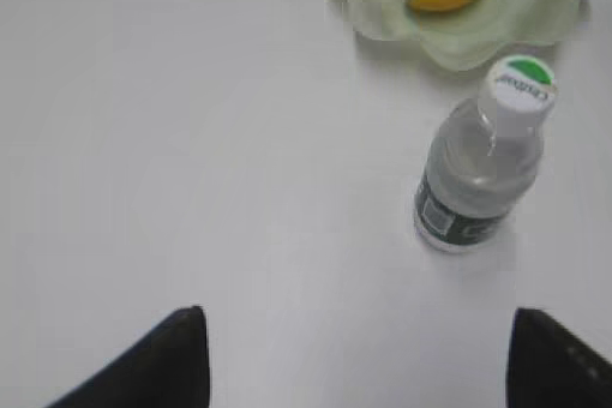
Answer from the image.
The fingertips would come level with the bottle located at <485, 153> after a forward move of 0.182 m.
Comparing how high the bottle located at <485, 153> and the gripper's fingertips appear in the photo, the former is higher.
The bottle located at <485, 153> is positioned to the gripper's right.
